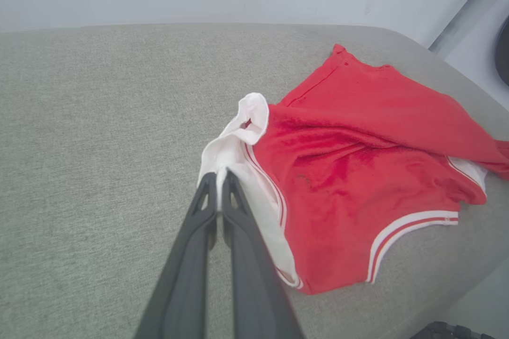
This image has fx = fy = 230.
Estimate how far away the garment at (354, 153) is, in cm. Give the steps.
Physical span ≈ 20.7 cm
Opposite edges: (302, 83), (411, 230)
Span in the image = √((411 - 302)² + (230 - 83)²) = 183 px
Depth = focal length · physical span / span in the image = 230 · 20.7 / 183 = 26.0 cm
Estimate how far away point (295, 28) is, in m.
0.435
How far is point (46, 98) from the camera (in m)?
0.231
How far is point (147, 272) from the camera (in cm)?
16.2
